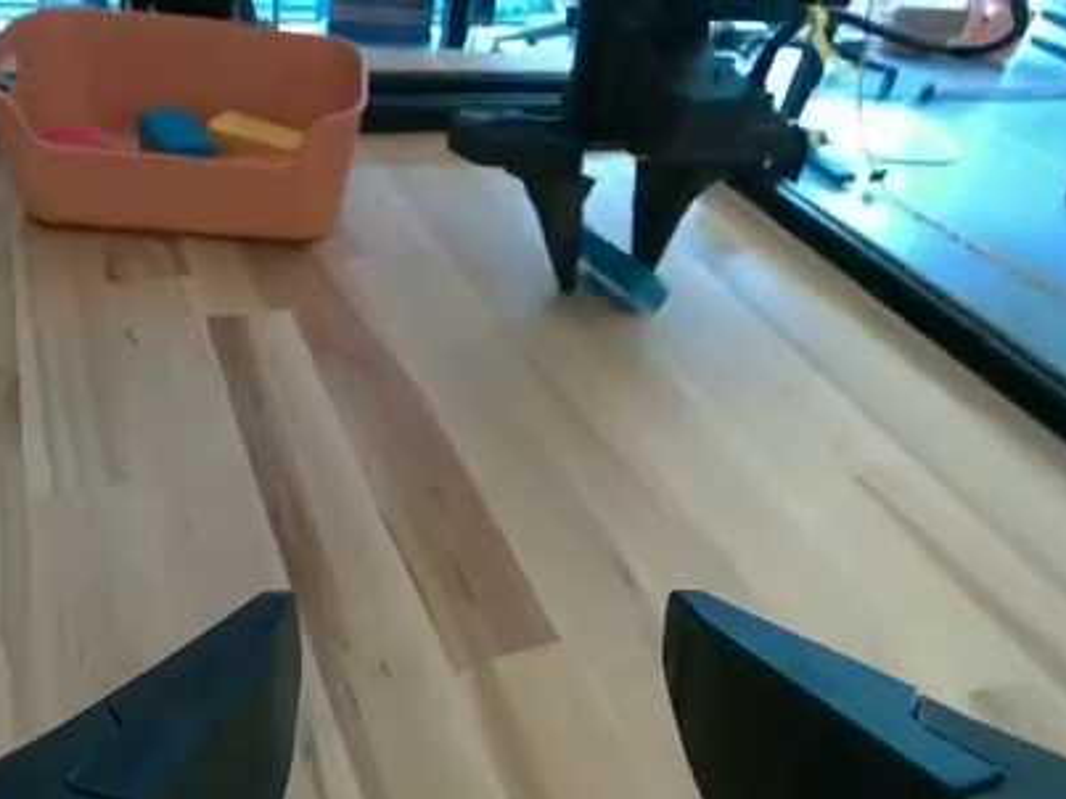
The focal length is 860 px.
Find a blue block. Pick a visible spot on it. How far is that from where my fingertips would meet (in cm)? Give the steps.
Where the fingertips would meet: at (497, 626), depth ≈ 10.9 cm
Blue block: at (170, 130), depth ≈ 52.1 cm
Ahead = object depth − fingertip depth = 52.1 − 10.9 = 41.2 cm
Right of the fingertips ≈ -15.9 cm
Down from the fingertips ≈ -23.1 cm
Straight-line distance = √(ahead² + right² + down²) = √(41.2² + (-15.9)² + (-23.1)²) = 49.8 cm
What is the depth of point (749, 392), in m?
0.442
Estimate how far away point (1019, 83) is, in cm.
393.5
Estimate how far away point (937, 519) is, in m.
0.385
